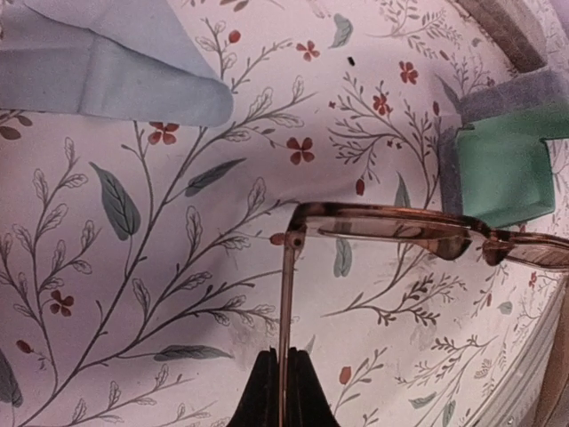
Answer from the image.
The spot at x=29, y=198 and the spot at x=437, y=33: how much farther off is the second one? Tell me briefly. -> That's about 8 cm.
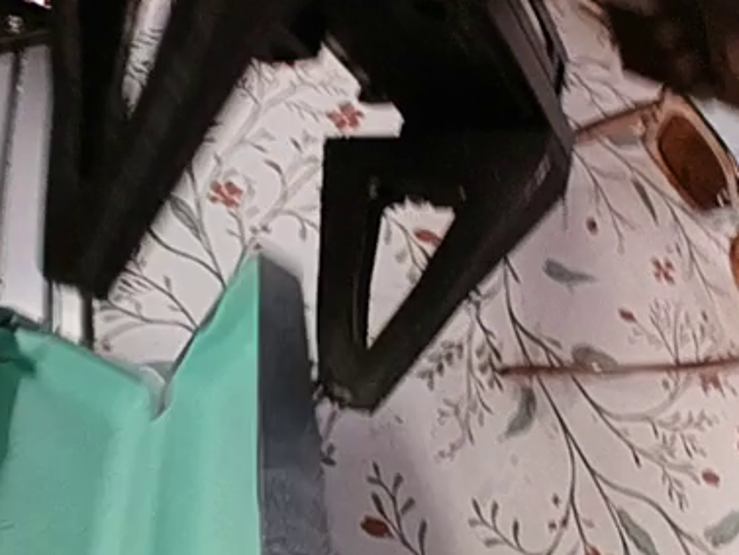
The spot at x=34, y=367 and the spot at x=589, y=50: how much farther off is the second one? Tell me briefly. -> That's about 19 cm.
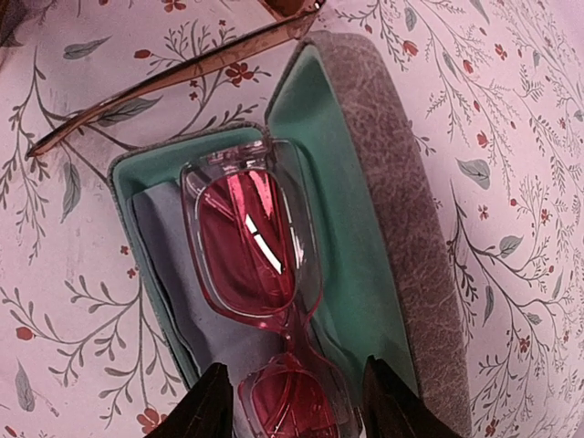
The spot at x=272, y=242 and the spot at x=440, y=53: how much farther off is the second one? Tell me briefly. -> That's about 7 cm.
